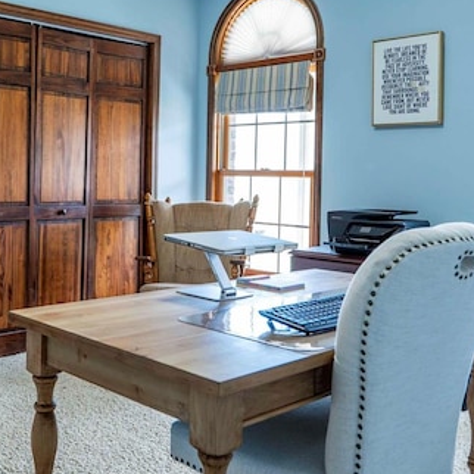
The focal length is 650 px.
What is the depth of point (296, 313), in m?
1.745
